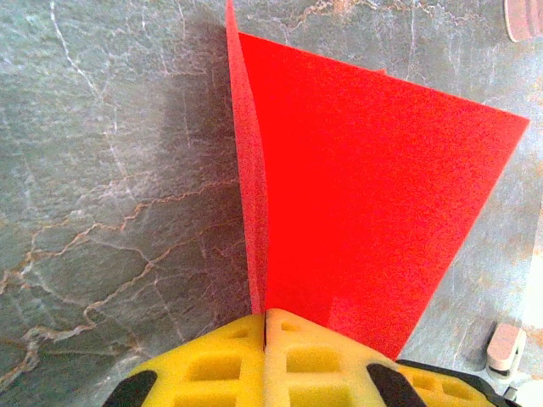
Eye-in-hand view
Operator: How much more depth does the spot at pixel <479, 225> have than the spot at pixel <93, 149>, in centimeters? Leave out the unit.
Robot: 22.5
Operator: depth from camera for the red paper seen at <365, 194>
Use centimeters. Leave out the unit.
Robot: 13.7
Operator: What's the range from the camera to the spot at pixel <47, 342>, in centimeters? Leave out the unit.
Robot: 7.6
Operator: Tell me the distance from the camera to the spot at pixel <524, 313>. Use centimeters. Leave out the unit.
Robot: 54.1
